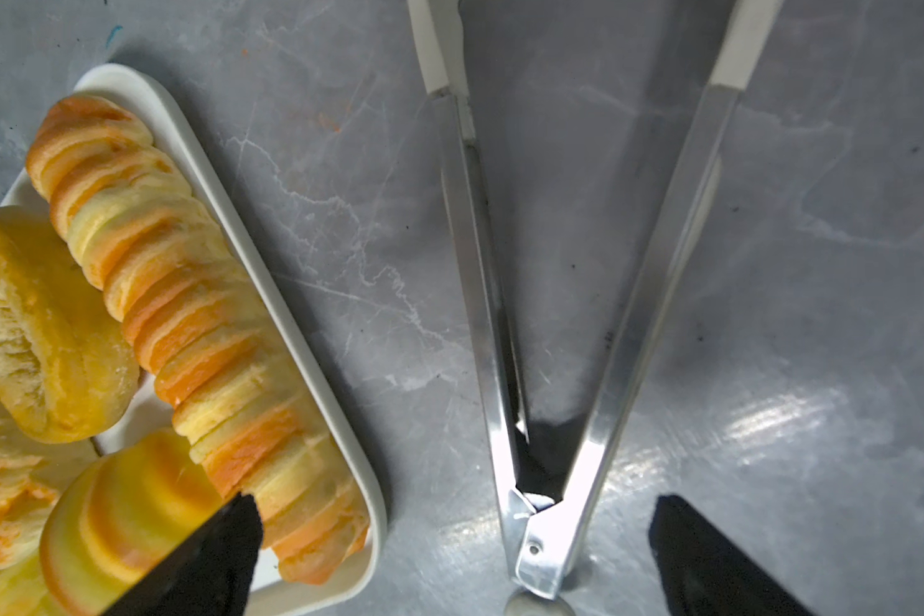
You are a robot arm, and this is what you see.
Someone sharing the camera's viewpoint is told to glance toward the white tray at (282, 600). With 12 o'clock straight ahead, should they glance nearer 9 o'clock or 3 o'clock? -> 9 o'clock
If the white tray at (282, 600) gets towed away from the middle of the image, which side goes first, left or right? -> left
